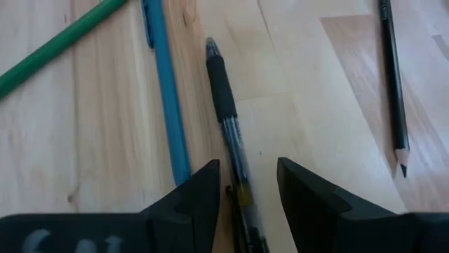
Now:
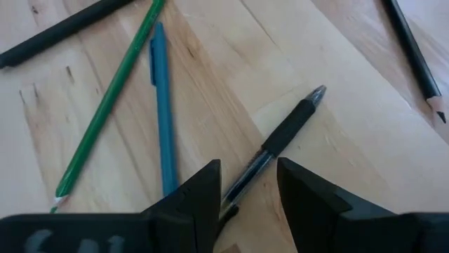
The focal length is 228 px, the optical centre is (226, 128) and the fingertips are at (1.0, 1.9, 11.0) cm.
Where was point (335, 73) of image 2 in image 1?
[321, 96]
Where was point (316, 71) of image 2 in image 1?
[303, 86]
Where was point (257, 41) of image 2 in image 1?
[256, 34]
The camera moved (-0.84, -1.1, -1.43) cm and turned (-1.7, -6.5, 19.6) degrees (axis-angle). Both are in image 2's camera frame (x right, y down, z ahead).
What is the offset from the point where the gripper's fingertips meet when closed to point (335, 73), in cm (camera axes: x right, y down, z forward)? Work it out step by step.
Same point in image 1: (321, 96)
Lens distortion: small
Corrected for the turn = (321, 96) rotated by (1.7, 6.5, -19.6) degrees = (334, 51)
Shift in y = 51 − 73 = -22 px
Pixels from centre = 51 − 128 = -77 px
Depth = (focal length × move down − pixels from centre × move ahead) / shift = (228 × (-1.1) − (-77) × (-1.43)) / (-22) = (-250.8 − 110.11) / (-22) = -360.91 / (-22) = 16.4 cm
Right of the camera = (x − centre x) × depth / focal length = (335 − 226) × 16.4 / 228 = 7.8 cm
Down from the camera = (y − centre y) × depth / focal length = (73 − 128) × 16.4 / 228 = -4.0 cm
From the fingertips = (right, down, depth) − fingertips = (7.8, -4.0, 16.4) − (1.0, 1.9, 11.0) = (6.8, -5.9, 5.4) cm
If I closed now, would that point be between the fingertips? no
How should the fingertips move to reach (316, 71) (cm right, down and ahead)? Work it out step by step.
Same point in image 1: (303, 86)
Lens distortion: small
Corrected for the turn = (303, 86) rotated by (1.7, 6.5, -19.6) degrees = (312, 48)
Shift in y = 48 − 71 = -23 px
Pixels from centre = 48 − 128 = -80 px
Depth = (focal length × move down − pixels from centre × move ahead) / shift = (228 × (-1.1) − (-80) × (-1.43)) / (-23) = (-250.8 − 114.4) / (-23) = -365.2 / (-23) = 15.9 cm
Right of the camera = (x − centre x) × depth / focal length = (316 − 226) × 15.9 / 228 = 6.3 cm
Down from the camera = (y − centre y) × depth / focal length = (71 − 128) × 15.9 / 228 = -4.0 cm
From the fingertips = (right, down, depth) − fingertips = (6.3, -4.0, 15.9) − (1.0, 1.9, 11.0) = (5.3, -5.9, 4.9) cm
If I closed now, would that point be between the fingertips? no
